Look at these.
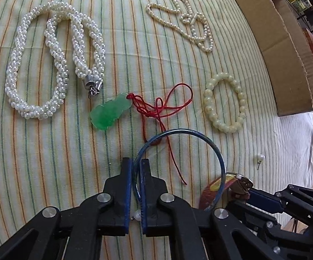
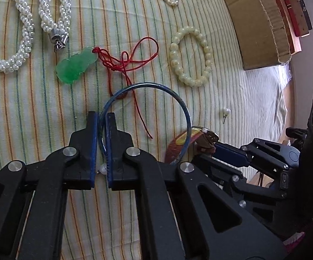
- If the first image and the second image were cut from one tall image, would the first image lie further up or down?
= up
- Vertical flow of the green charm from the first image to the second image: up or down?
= up
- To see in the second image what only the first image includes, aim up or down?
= up
